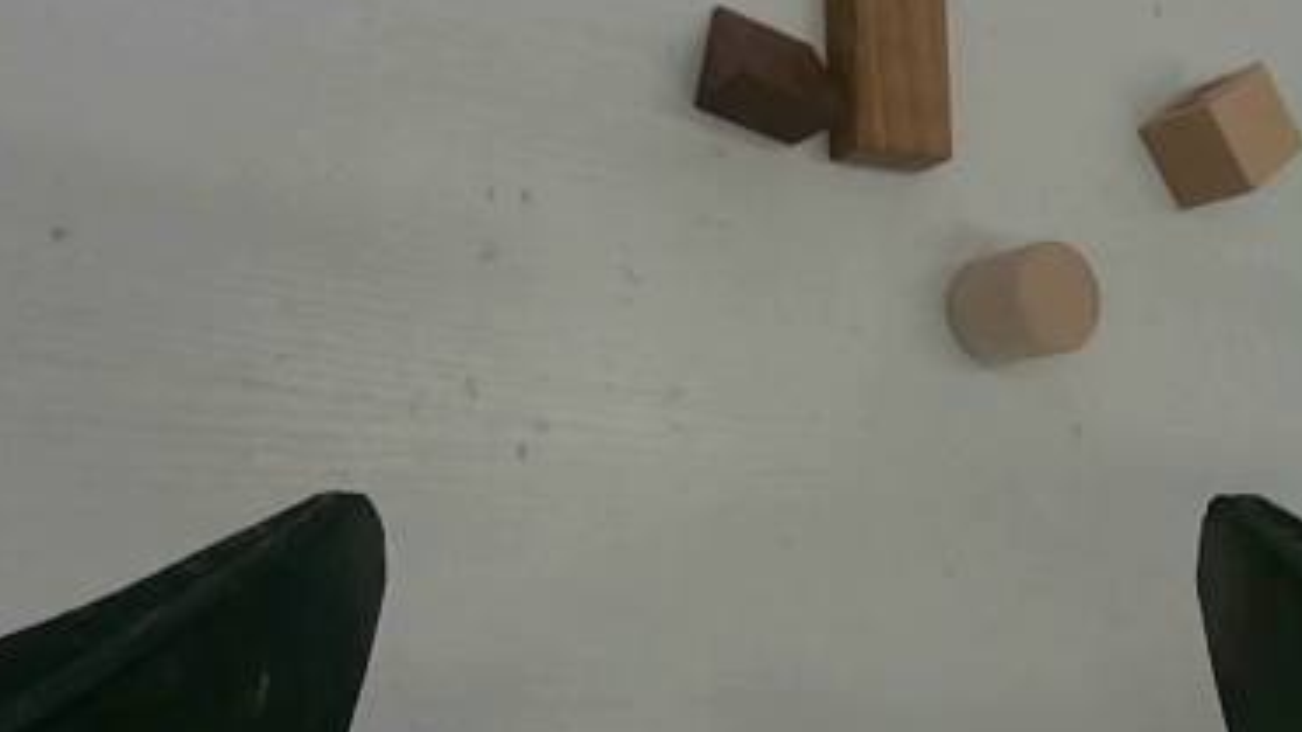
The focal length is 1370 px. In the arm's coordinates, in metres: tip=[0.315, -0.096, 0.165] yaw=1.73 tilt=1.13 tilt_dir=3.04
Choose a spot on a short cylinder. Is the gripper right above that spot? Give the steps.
Short cylinder: at (1027, 302)
Going straight down, the gripper lands at: (420, 628)
Error right in the picture ~ 0.139 m
Error up in the picture ~ 0.083 m
Picture right, in the arm's axes = (cos(yaw), sin(yaw)) = (cos(1.73), sin(1.73)) = (-0.159, 0.987)
Picture up, in the arm's axes = (-sin(yaw), cos(yaw)) = (-0.987, -0.159)
Move = error right * picture right + error up * picture up = 0.139 * (-0.159, 0.987) + 0.083 * (-0.987, -0.159) = (-0.104, 0.124) m
New position = tip + move = (0.315, -0.096) + (-0.104, 0.124) = (0.211, 0.028) m
Length of the move = sqrt((-0.104)**2 + 0.124**2) = 0.162 m
Lined up (within 0.02 m)? 0.162 >= 0.02, so no
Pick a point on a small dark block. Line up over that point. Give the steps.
Small dark block: at (764, 75)
Going straight down, the gripper lands at: (420, 628)
Error right in the picture ~ 0.067 m
Error up in the picture ~ 0.131 m
Picture right, in the arm's axes = (cos(yaw), sin(yaw)) = (cos(1.73), sin(1.73)) = (-0.159, 0.987)
Picture up, in the arm's axes = (-sin(yaw), cos(yaw)) = (-0.987, -0.159)
Move = error right * picture right + error up * picture up = 0.067 * (-0.159, 0.987) + 0.131 * (-0.987, -0.159) = (-0.140, 0.045) m
New position = tip + move = (0.315, -0.096) + (-0.140, 0.045) = (0.175, -0.051) m
Length of the move = sqrt((-0.140)**2 + 0.045**2) = 0.147 m
Already lined up (within 0.02 m)? 0.147 >= 0.02, so no
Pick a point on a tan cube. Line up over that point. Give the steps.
Tan cube: at (1223, 141)
Going straight down, the gripper lands at: (420, 628)
Error right in the picture ~ 0.209 m
Error up in the picture ~ 0.141 m
Picture right, in the arm's axes = (cos(yaw), sin(yaw)) = (cos(1.73), sin(1.73)) = (-0.159, 0.987)
Picture up, in the arm's axes = (-sin(yaw), cos(yaw)) = (-0.987, -0.159)
Move = error right * picture right + error up * picture up = 0.209 * (-0.159, 0.987) + 0.141 * (-0.987, -0.159) = (-0.172, 0.184) m
New position = tip + move = (0.315, -0.096) + (-0.172, 0.184) = (0.143, 0.088) m
Length of the move = sqrt((-0.172)**2 + 0.184**2) = 0.252 m
Already lined up (within 0.02 m)? 0.252 >= 0.02, so no
